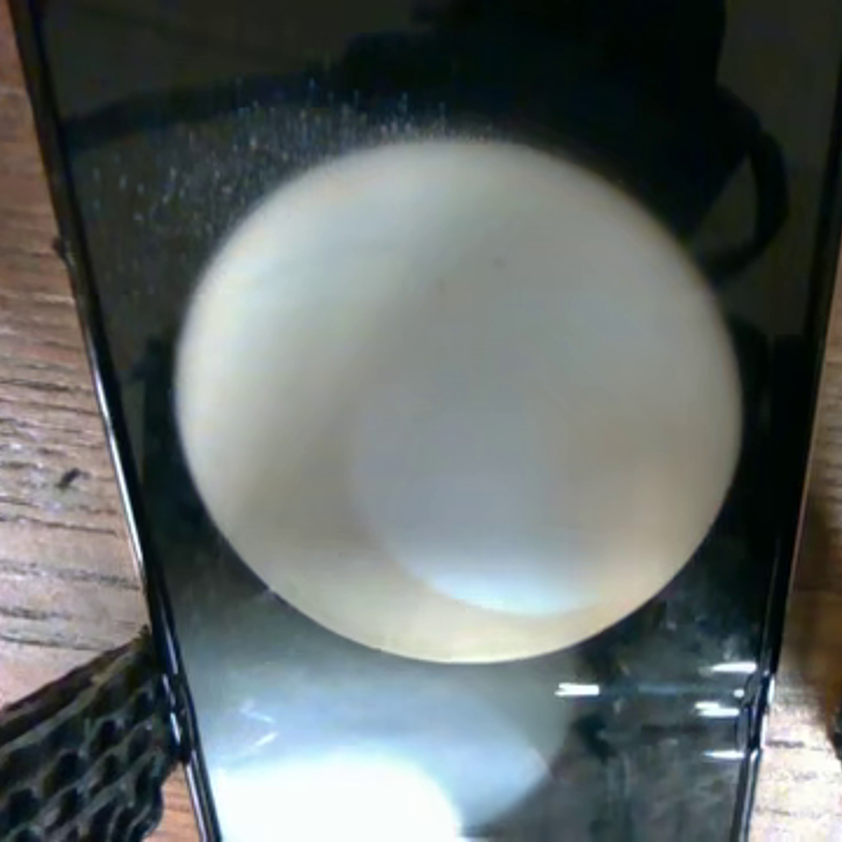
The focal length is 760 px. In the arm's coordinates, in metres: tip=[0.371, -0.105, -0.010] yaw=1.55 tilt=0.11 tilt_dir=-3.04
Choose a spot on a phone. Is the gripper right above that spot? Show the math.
Phone: pixel (457, 235)
Where the gripper would land: (520, 691)
Offset right in the picture ≈ -0.007 m
Offset up in the picture ≈ 0.056 m
Picture right, in the arm's axes = (cos(yaw), sin(yaw)) = (cos(1.55), sin(1.55)) = (0.021, 1.000)
Picture up, in the arm's axes = (-sin(yaw), cos(yaw)) = (-1.000, 0.021)
Move = offset right × picture right + offset up × picture up = -0.007 × (0.021, 1.000) + 0.056 × (-1.000, 0.021) = (-0.056, -0.006) m
Target = tip + move = (0.371, -0.105) + (-0.056, -0.006) = (0.315, -0.111) m
Distance to move = √((-0.056)² + (-0.006)²) = 0.056 m
Lined up (within 0.02 m)? 0.056 ≥ 0.02, so no
